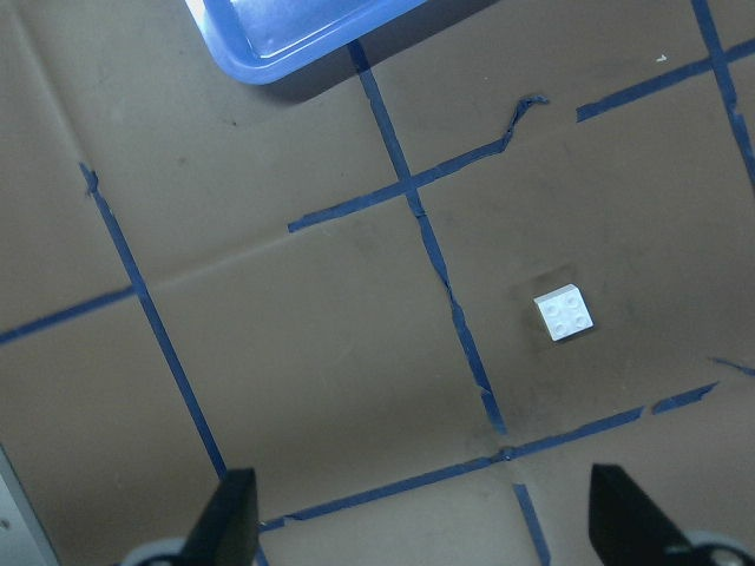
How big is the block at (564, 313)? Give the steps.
Real size ≈ 3.6 cm
Edges: (554, 290), (573, 333)
Apparent size = √((573 - 554)² + (333 - 290)²) = 47 px
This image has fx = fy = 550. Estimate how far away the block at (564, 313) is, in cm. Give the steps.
Distance = focal length × real size / apparent size = 550 × 3.6 / 47 = 42.1 cm
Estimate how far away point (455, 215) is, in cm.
42.7
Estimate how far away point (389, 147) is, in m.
0.42
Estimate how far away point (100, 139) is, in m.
0.44
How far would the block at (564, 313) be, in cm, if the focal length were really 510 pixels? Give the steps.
Distance = focal length × real size / apparent size = 510 × 3.6 / 47 = 39.1 cm
